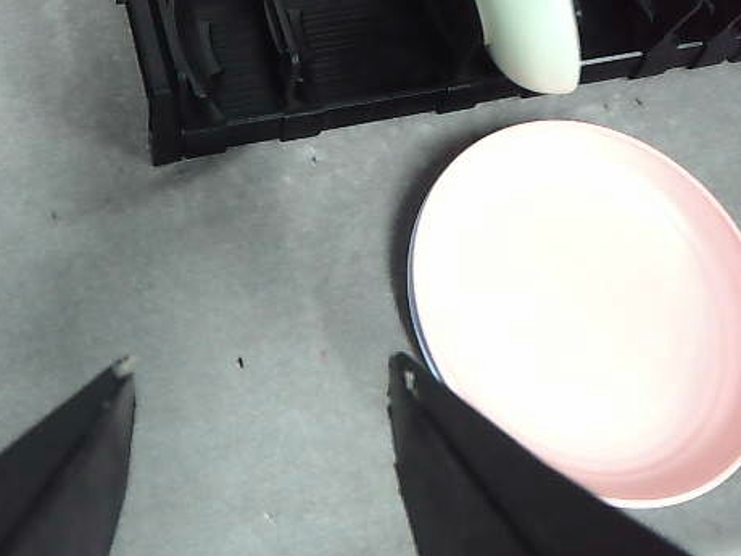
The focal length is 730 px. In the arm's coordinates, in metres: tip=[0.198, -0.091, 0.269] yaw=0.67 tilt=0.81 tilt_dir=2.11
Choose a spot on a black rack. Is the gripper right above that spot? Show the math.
Black rack: at (242, 62)
Where the gripper would land: (198, 490)
Gap right in the picture ≈ 0.018 m
Gap up in the picture ≈ 0.233 m
Picture right, in the arm's axes = (cos(yaw), sin(yaw)) = (cos(0.67), sin(0.67)) = (0.784, 0.621)
Picture up, in the arm's axes = (-sin(yaw), cos(yaw)) = (-0.621, 0.784)
Move = gap right × picture right + gap up × picture up = 0.018 × (0.784, 0.621) + 0.233 × (-0.621, 0.784) = (-0.131, 0.194) m
Goal = tip + move = (0.198, -0.091) + (-0.131, 0.194) = (0.067, 0.103) m
Length of the move = √((-0.131)² + 0.194²) = 0.234 m
Lined up (within 0.02 m)? 0.234 ≥ 0.02, so no
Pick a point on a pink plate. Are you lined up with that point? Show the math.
Pink plate: at (590, 292)
Where the gripper would land: (198, 490)
Gap right in the picture ≈ 0.212 m
Gap up in the picture ≈ 0.102 m
Picture right, in the arm's axes = (cos(yaw), sin(yaw)) = (cos(0.67), sin(0.67)) = (0.784, 0.621)
Picture up, in the arm's axes = (-sin(yaw), cos(yaw)) = (-0.621, 0.784)
Move = gap right × picture right + gap up × picture up = 0.212 × (0.784, 0.621) + 0.102 × (-0.621, 0.784) = (0.103, 0.212) m
Goal = tip + move = (0.198, -0.091) + (0.103, 0.212) = (0.301, 0.121) m
Length of the move = √(0.103² + 0.212²) = 0.236 m
Lined up (within 0.02 m)? 0.236 ≥ 0.02, so no
